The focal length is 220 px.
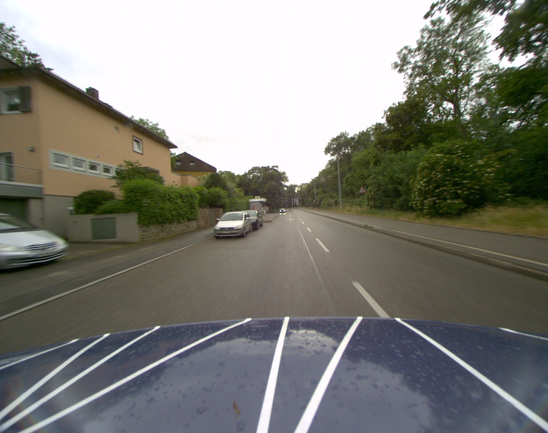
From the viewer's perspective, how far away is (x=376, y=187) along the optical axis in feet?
74.7

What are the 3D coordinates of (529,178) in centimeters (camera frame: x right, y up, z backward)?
(1822, 266, -1410)

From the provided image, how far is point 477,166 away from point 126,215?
18.9 meters

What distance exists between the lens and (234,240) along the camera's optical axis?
1182 cm

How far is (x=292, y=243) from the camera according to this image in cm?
967

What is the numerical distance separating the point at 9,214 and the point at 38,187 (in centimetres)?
163

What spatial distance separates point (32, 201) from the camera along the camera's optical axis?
1126 cm

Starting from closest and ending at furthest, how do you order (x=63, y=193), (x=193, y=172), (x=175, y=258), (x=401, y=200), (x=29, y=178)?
(x=175, y=258), (x=29, y=178), (x=63, y=193), (x=401, y=200), (x=193, y=172)

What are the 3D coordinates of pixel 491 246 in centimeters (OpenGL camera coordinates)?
(678, -95, -631)

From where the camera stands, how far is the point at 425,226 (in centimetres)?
1151

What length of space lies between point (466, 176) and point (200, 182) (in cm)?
2715

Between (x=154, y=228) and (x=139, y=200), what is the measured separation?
1.77 meters

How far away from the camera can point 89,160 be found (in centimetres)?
1418

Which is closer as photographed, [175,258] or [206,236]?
[175,258]

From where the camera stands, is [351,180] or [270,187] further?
[270,187]

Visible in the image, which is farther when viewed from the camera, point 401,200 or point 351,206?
point 351,206

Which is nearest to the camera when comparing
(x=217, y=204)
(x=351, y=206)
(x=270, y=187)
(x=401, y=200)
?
(x=401, y=200)

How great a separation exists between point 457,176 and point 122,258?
1764cm

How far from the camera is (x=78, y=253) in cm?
934

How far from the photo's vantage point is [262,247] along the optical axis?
926cm

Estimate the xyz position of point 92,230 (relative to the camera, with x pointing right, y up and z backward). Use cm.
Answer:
(-910, -70, -1154)

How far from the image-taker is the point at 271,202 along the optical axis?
78.7 m

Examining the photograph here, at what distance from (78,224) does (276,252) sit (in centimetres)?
1067
